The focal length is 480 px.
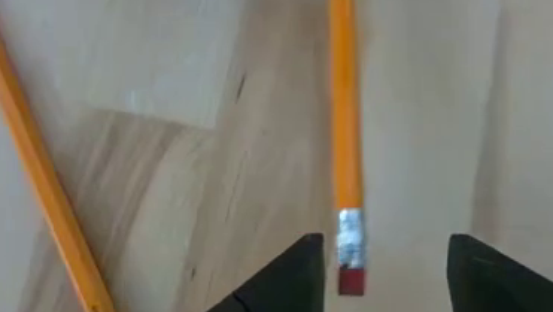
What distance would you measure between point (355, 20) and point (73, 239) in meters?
0.112

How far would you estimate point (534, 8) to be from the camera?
16.3 cm

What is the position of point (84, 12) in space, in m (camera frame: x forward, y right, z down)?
(0.165, -0.060, -0.046)

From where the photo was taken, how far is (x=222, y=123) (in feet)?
0.518

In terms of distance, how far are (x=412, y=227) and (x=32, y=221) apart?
4.56 inches

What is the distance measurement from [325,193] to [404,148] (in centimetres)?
3.0

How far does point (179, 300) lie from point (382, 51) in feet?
0.336

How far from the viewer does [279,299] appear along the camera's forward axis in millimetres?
72

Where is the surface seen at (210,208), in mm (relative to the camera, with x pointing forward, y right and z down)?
(153, -20, 16)

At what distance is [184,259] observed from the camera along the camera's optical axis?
151mm

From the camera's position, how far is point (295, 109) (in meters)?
0.158

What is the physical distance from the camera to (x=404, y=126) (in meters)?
0.156

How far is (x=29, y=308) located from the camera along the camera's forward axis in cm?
14.9

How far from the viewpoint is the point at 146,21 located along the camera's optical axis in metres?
0.164

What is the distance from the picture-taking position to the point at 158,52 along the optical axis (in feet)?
0.532

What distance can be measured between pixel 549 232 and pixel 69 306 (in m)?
0.152

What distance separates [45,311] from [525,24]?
0.593 feet

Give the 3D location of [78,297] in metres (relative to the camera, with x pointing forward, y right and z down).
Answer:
(0.150, -0.058, 0.042)
